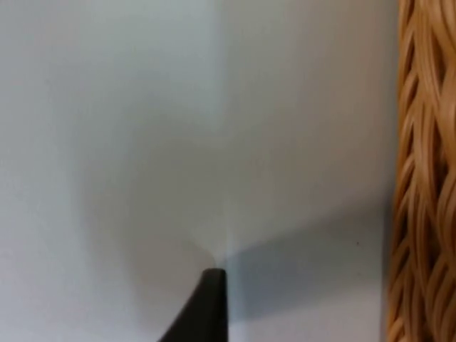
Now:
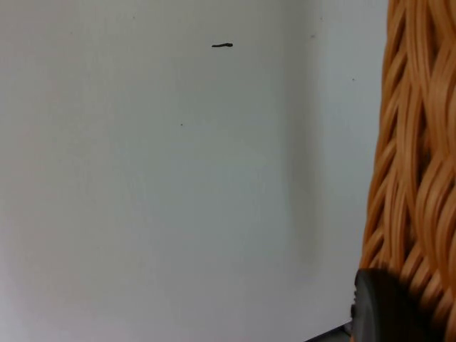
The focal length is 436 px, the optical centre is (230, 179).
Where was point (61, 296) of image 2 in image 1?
out of view
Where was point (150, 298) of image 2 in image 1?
out of view
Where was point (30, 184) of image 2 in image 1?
out of view
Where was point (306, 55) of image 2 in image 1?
out of view
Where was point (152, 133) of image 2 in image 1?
out of view
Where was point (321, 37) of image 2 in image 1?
out of view
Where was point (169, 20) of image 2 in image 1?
out of view
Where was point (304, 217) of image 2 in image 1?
out of view
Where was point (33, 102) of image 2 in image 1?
out of view
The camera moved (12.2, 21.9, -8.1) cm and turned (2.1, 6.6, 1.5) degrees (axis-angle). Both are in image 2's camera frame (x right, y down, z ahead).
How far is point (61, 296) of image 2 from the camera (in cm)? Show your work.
In image 1: out of view, so can't triangulate
Estimated depth ≈ 27.3 cm
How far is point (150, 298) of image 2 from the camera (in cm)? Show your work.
In image 1: out of view, so can't triangulate
Estimated depth ≈ 29.6 cm
